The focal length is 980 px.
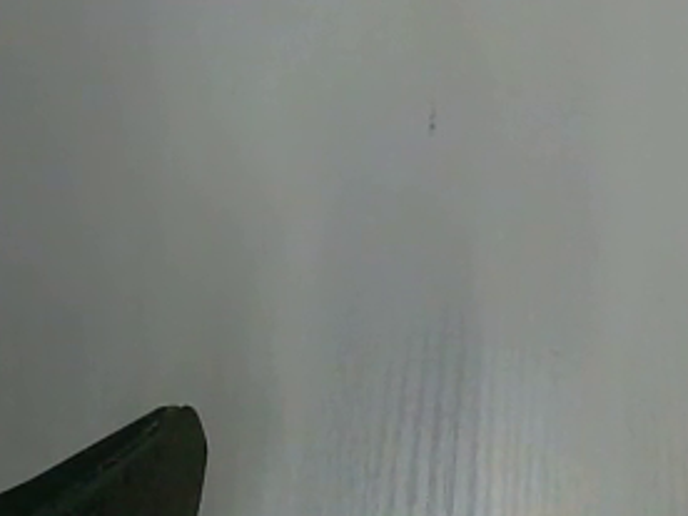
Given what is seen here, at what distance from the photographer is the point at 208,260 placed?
0.225 m

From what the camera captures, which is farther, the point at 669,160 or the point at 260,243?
the point at 669,160

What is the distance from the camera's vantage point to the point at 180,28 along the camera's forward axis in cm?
23.2

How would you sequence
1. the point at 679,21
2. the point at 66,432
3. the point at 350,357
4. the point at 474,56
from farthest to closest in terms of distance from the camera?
the point at 679,21
the point at 474,56
the point at 350,357
the point at 66,432

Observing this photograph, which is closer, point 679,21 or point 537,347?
point 537,347

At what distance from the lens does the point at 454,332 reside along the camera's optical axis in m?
0.241

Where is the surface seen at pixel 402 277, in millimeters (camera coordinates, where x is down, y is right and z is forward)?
(5, 15, 239)

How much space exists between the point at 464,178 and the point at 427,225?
17 millimetres

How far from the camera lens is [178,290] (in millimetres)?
222

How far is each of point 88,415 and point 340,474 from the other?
5.8cm

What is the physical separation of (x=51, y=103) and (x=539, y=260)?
0.123 metres

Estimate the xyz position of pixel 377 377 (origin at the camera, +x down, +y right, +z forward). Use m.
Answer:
(0.029, 0.008, 0.233)

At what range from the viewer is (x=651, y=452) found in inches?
9.94

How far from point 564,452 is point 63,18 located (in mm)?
157

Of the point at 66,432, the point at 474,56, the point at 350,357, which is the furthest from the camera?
the point at 474,56

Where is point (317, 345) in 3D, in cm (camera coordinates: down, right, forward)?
(2.1, -0.6, 23.0)

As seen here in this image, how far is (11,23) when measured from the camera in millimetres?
221

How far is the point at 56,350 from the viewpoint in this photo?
21.3 centimetres

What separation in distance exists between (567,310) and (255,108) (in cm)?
9.4

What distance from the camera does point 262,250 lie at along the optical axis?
0.229 meters

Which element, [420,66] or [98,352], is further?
[420,66]

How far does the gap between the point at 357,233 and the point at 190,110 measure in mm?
48

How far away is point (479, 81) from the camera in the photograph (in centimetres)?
25.3
